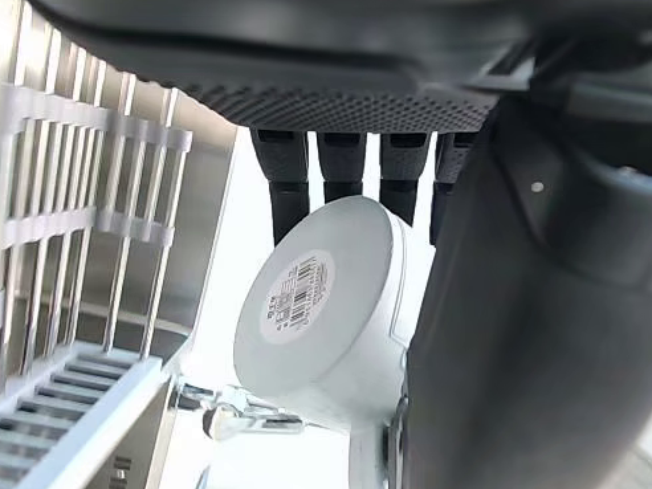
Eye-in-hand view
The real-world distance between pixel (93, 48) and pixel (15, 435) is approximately 0.31 m.
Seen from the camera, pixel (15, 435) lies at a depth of 0.27 m.
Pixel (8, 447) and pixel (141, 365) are 0.13 m apart.
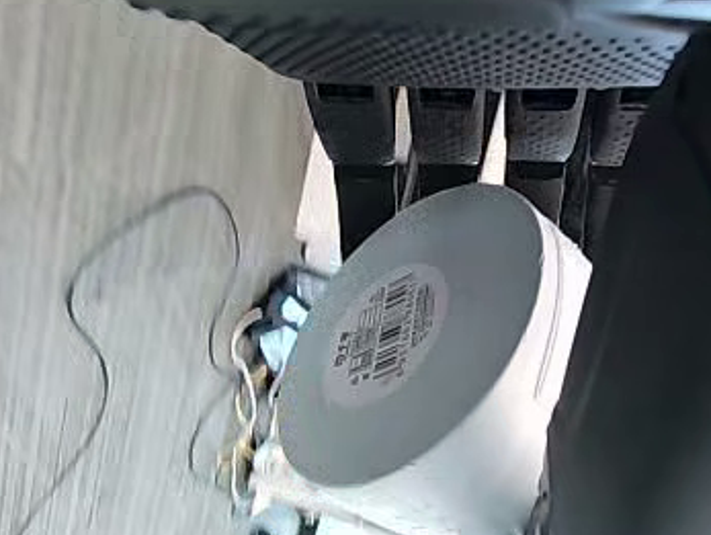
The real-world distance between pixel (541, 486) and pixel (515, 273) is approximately 0.04 m.
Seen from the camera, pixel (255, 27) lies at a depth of 0.09 m.
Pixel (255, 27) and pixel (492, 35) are 0.03 m apart.
